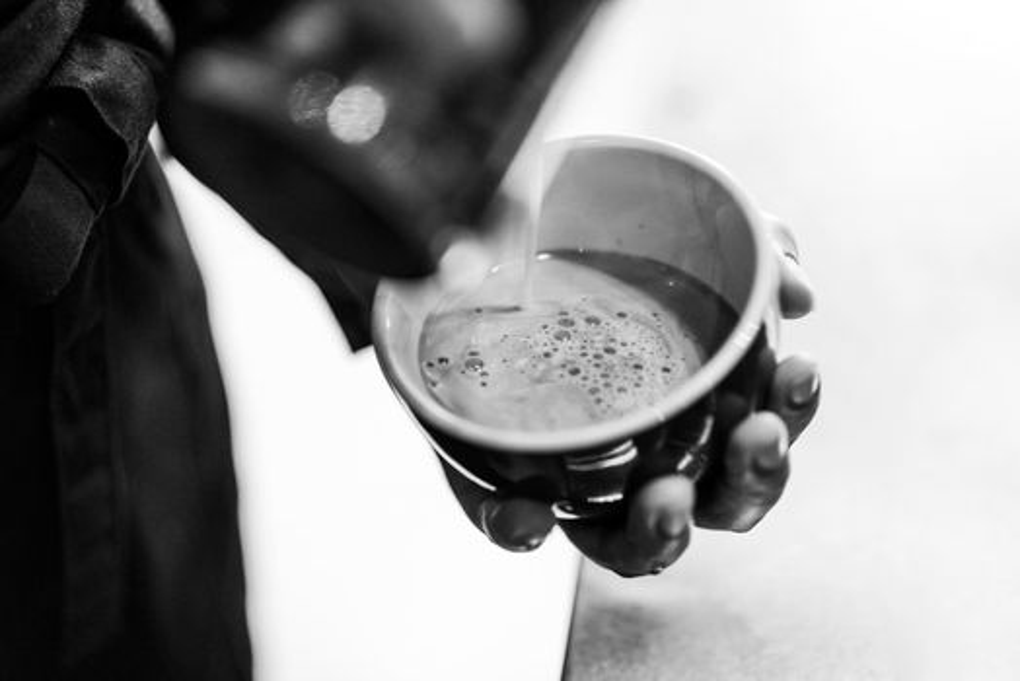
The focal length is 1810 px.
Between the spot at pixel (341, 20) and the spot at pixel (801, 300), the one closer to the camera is the spot at pixel (341, 20).
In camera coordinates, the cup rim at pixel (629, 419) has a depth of 41.0 cm.
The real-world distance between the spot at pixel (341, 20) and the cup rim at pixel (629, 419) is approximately 11.0 cm.
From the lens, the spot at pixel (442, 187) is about 37.1 cm away.
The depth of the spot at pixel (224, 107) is 37.5 cm.
